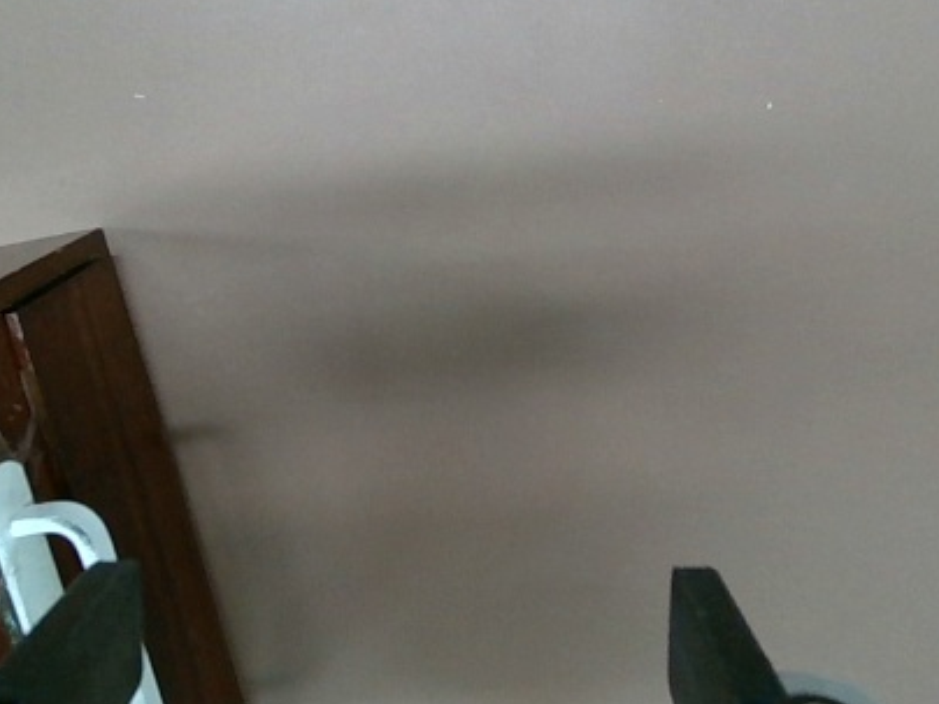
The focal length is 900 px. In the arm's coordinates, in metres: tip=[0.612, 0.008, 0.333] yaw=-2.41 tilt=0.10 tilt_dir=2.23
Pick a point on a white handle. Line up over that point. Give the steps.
White handle: pixel (40, 575)
Going straight down, the gripper lands at: (443, 184)
Error right in the picture ≈ -0.160 m
Error up in the picture ≈ -0.128 m
Picture right, in the arm's axes = (cos(yaw), sin(yaw)) = (cos(-2.41), sin(-2.41)) = (-0.744, -0.668)
Picture up, in the arm's axes = (-sin(yaw), cos(yaw)) = (0.668, -0.744)
Move = error right × picture right + error up × picture up = -0.160 × (-0.744, -0.668) + (-0.128) × (0.668, -0.744) = (0.034, 0.202) m
Target = tip + move = (0.612, 0.008) + (0.034, 0.202) = (0.646, 0.210) m
Length of the move = √(0.034² + 0.202²) = 0.205 m
Already lined up (within 0.02 m)? 0.205 ≥ 0.02, so no
